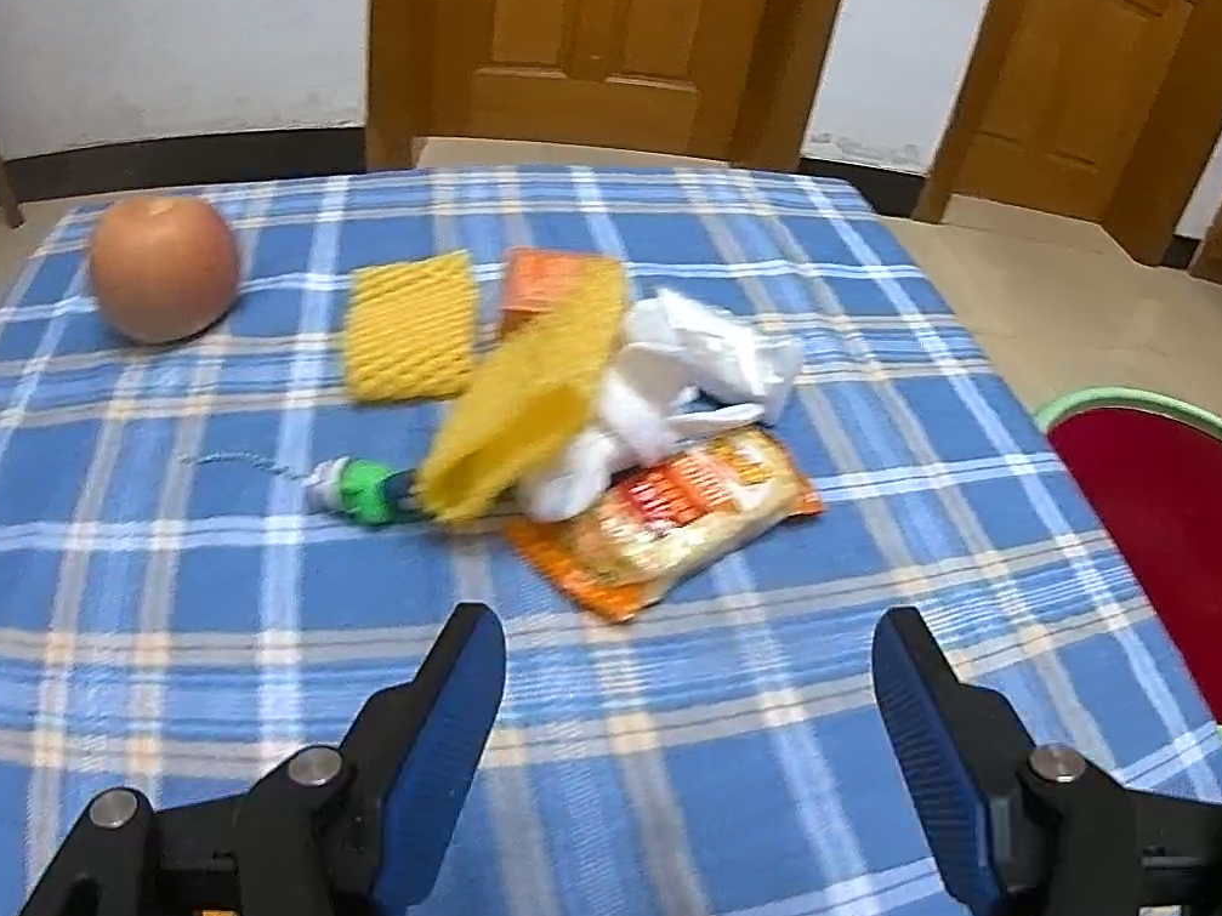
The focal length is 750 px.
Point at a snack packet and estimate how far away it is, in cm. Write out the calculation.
Location: (669, 519)
Endpoints: (547, 579), (802, 474)
Apparent size = √((802 - 547)² + (579 - 474)²) = 276 px
True size ≈ 9.7 cm
Distance = focal length · true size / apparent size = 750 · 9.7 / 276 = 26.4 cm
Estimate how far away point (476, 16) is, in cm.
148.6
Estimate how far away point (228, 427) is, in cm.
25.4
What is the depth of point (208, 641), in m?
0.19
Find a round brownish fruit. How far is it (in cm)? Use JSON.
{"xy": [163, 261], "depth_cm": 24.9}
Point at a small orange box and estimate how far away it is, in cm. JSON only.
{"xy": [540, 278], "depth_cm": 28.1}
